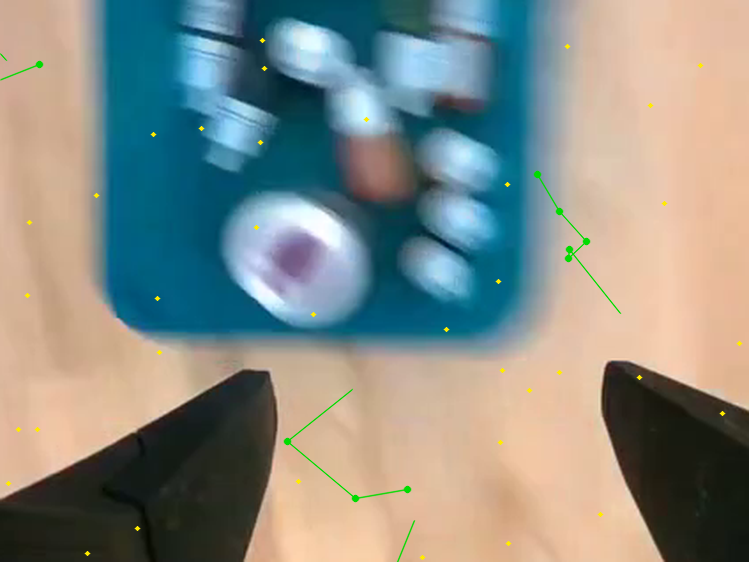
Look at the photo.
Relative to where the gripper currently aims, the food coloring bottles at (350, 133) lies 25 mm to the left and 33 mm up.
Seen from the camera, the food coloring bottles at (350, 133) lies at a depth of 221 mm.
